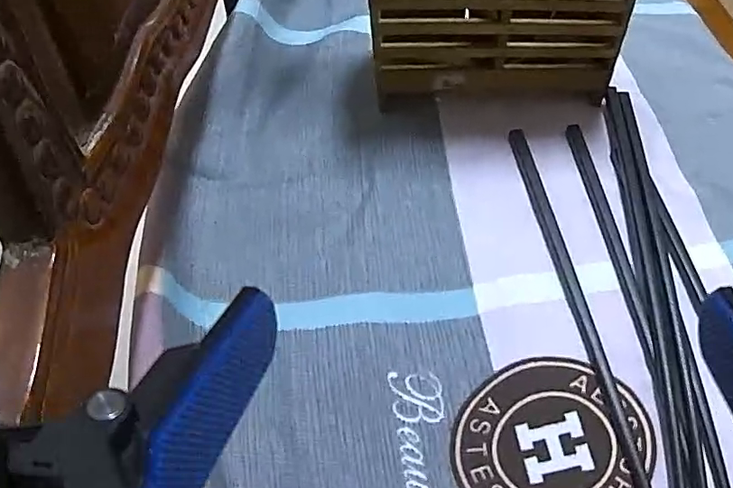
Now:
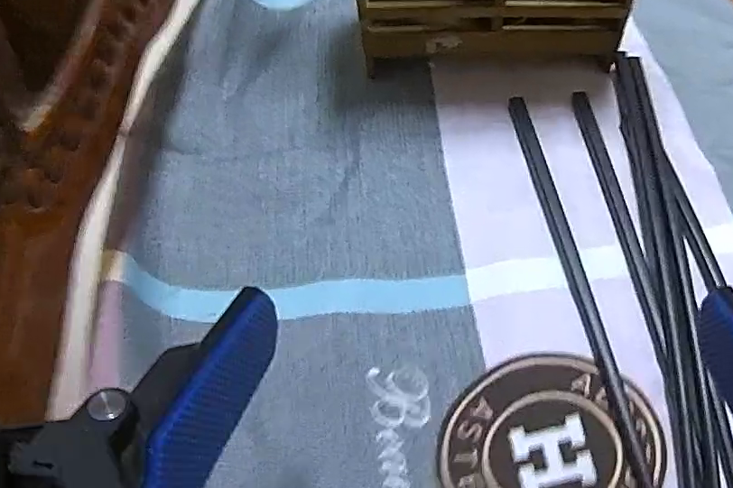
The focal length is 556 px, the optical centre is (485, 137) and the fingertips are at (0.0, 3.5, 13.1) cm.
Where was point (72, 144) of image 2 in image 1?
[121, 168]
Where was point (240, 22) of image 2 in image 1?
[259, 57]
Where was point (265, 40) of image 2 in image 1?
[283, 74]
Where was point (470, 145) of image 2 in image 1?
[475, 173]
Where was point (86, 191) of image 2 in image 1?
[135, 212]
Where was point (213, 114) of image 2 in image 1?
[237, 142]
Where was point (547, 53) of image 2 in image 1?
[544, 90]
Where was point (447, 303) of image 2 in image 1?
[457, 314]
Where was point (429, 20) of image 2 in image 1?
[437, 59]
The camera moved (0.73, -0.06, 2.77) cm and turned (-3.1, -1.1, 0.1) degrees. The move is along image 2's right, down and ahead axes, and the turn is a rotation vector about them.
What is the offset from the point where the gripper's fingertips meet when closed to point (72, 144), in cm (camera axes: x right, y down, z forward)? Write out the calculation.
Match in image 1: (121, 168)
Lens distortion: too large to triangulate
Depth ≈ 14.7 cm
Right of the camera ≈ -13.7 cm
Down from the camera ≈ 0.3 cm
From the fingertips = (right, down, depth) - fingertips = (-13.7, 0.3, 14.7) - (0.0, 3.5, 13.1) = (-13.7, -3.2, 1.6) cm
Would the fingertips close on that exact spot? no
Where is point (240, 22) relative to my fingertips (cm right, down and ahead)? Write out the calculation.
Match in image 1: (259, 57)
Lens distortion: too large to triangulate
Depth ≈ 30.2 cm
Right of the camera ≈ -14.6 cm
Down from the camera ≈ -6.8 cm
From the fingertips = (right, down, depth) - fingertips = (-14.6, -6.8, 30.2) - (0.0, 3.5, 13.1) = (-14.6, -10.3, 17.1) cm
Would the fingertips close on that exact spot? no
